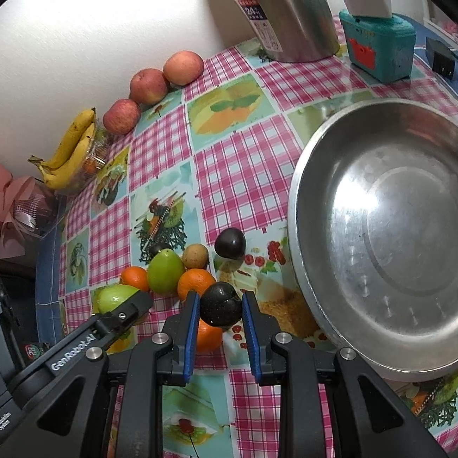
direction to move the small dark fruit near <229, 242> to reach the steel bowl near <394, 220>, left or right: right
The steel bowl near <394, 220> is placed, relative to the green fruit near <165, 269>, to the right in this shot.
